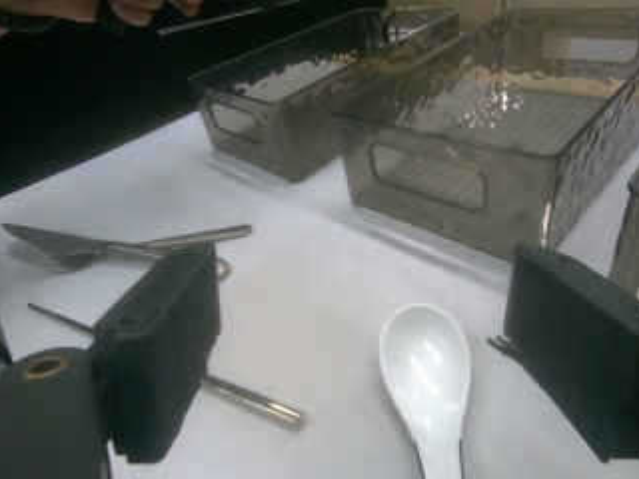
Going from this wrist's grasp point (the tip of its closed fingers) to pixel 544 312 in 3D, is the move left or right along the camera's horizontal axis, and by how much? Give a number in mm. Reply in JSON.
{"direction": "right", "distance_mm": 35}

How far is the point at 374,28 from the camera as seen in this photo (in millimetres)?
550

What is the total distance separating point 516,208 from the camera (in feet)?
0.769

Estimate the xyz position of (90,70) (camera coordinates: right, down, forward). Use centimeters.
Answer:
(-50.3, -37.1, 95.3)

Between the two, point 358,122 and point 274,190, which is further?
point 274,190

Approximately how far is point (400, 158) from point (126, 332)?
244 millimetres

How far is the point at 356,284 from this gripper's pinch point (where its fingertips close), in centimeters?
16.4

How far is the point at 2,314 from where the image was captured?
0.320m

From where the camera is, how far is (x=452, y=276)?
0.264m

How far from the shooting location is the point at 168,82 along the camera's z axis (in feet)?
3.417

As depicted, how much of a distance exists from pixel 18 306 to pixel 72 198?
0.518 ft

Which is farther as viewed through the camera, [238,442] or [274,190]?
[274,190]

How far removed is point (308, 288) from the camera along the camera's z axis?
0.916 ft

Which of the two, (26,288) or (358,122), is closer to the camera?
(358,122)

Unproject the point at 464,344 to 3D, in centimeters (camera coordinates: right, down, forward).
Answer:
(6.9, 5.0, 20.7)

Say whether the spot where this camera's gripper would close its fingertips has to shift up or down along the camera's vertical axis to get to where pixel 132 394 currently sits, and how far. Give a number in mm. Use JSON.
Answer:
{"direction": "down", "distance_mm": 17}

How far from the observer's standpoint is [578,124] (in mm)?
372

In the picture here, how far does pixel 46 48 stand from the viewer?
0.900 metres

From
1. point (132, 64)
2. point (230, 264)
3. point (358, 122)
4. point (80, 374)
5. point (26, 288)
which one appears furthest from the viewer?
point (132, 64)

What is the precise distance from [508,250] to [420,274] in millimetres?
53

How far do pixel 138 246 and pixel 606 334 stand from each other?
0.330 m

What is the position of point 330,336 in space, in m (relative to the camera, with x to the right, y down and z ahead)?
(0.006, 0.055, 0.246)

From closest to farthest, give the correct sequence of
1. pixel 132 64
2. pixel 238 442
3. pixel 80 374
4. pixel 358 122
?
pixel 80 374
pixel 238 442
pixel 358 122
pixel 132 64

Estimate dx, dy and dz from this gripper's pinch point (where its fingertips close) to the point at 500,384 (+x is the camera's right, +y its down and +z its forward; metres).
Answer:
(0.076, 0.062, 0.092)

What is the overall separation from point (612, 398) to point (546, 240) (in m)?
0.189

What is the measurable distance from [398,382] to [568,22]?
0.375m

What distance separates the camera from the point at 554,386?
0.277 feet
